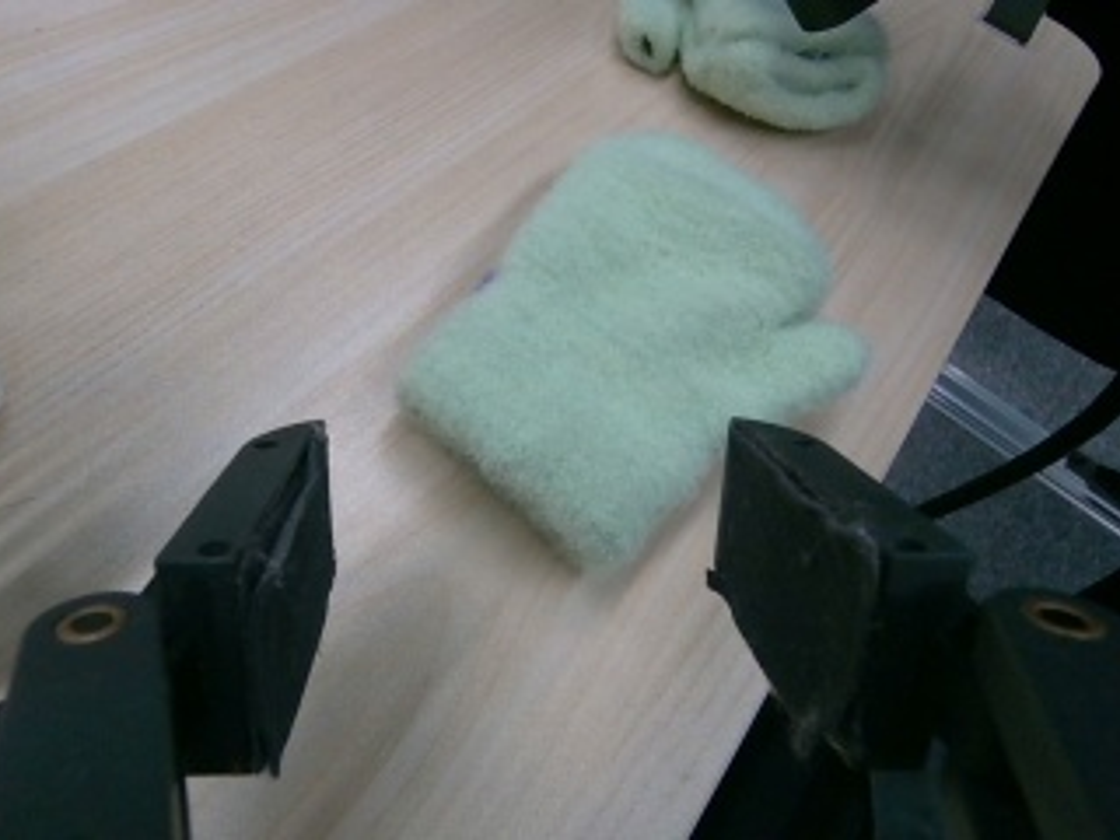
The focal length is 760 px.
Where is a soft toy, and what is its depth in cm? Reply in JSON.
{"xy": [796, 78], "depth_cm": 23.0}
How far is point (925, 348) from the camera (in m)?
0.208
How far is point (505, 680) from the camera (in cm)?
14.0
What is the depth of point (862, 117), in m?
0.253
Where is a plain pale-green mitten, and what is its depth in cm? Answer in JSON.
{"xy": [635, 337], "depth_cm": 15.8}
